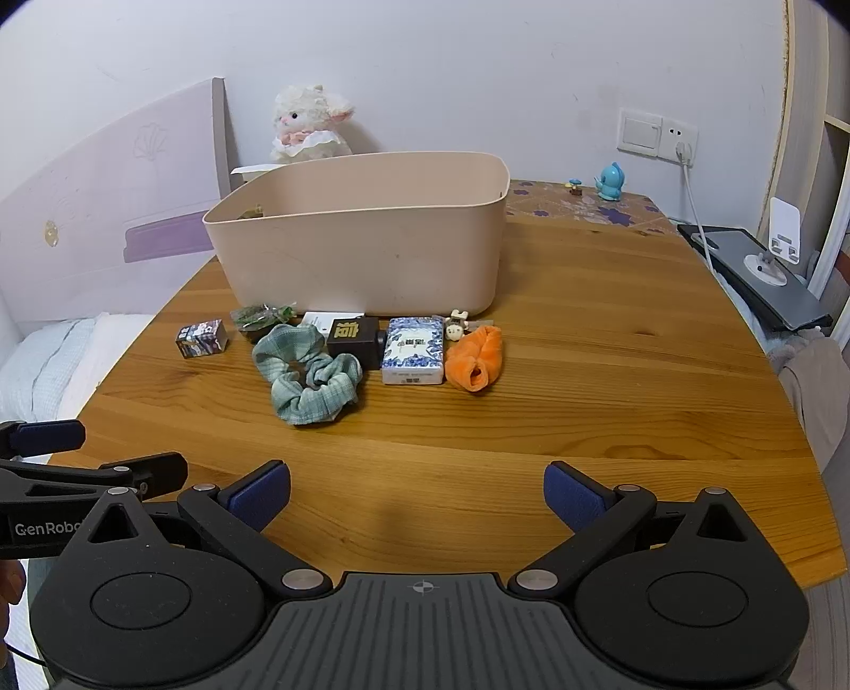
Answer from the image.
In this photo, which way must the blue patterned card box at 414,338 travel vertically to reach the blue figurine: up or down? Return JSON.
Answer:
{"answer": "up"}
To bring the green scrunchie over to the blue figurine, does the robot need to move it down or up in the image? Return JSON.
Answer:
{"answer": "up"}
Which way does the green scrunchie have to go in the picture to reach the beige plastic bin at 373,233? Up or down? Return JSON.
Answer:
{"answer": "up"}
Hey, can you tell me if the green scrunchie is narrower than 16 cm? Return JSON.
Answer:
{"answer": true}
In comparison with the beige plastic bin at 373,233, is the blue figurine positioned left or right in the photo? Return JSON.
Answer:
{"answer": "right"}
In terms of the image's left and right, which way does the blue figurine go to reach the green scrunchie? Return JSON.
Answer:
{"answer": "left"}
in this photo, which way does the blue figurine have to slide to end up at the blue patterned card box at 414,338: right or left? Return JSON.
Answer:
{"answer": "left"}
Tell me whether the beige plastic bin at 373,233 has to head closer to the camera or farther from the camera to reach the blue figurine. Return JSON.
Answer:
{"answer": "farther"}
